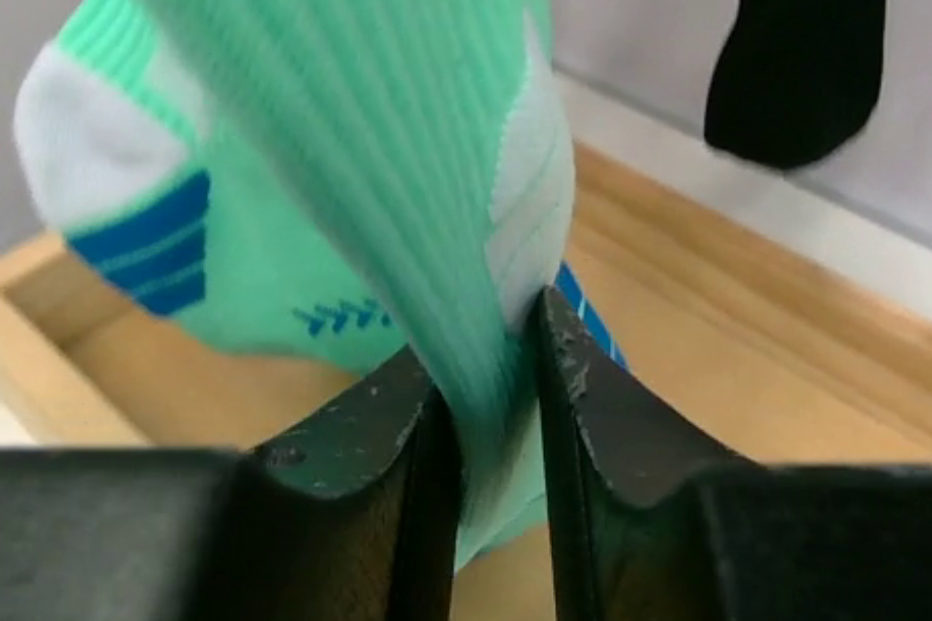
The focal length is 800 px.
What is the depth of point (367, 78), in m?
0.091
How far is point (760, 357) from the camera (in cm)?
34.2
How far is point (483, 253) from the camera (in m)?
0.119
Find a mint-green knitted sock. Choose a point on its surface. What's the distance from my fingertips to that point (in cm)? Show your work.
Where the fingertips would meet: at (502, 308), depth ≈ 14.9 cm
Mint-green knitted sock: at (149, 182), depth ≈ 21.3 cm
Ahead = object depth - fingertip depth = 21.3 - 14.9 = 6.4 cm
Right of the fingertips ≈ -9.7 cm
Down from the fingertips ≈ -2.5 cm
Total distance = √(ahead² + right² + down²) = √(6.4² + (-9.7)² + (-2.5)²) = 11.9 cm
